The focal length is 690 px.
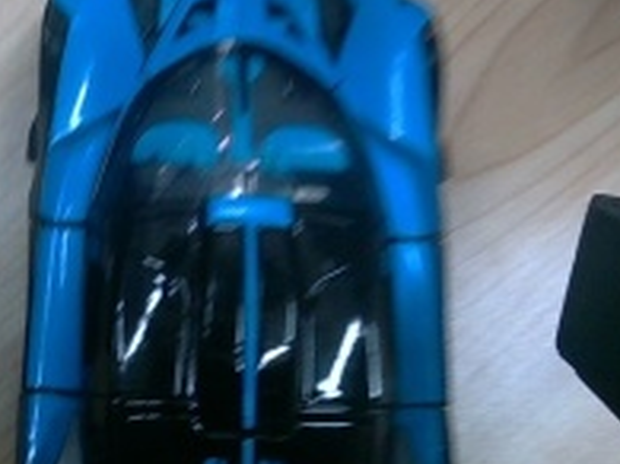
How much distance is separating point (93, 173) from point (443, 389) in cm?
6.0

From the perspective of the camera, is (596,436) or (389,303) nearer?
(389,303)

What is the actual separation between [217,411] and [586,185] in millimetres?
90

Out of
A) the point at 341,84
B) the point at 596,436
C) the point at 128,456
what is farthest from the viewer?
the point at 596,436

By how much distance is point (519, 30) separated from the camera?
151mm

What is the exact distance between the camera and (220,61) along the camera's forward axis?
110 millimetres

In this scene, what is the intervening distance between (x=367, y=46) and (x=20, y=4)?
0.232ft

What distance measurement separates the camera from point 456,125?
14.4cm

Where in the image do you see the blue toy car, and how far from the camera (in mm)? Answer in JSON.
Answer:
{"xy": [236, 274], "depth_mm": 96}

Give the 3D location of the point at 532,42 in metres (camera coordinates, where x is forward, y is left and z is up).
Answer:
(0.151, -0.044, 0.039)

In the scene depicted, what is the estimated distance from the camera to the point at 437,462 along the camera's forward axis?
10.2cm

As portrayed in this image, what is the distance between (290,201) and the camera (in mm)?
103

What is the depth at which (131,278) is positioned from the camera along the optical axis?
97mm

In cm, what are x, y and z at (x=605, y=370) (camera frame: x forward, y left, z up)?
(9.6, -3.6, -1.7)

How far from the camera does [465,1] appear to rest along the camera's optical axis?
0.15 m

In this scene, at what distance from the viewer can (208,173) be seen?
10.2 centimetres

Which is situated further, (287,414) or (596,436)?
(596,436)

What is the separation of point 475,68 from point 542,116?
0.02 metres
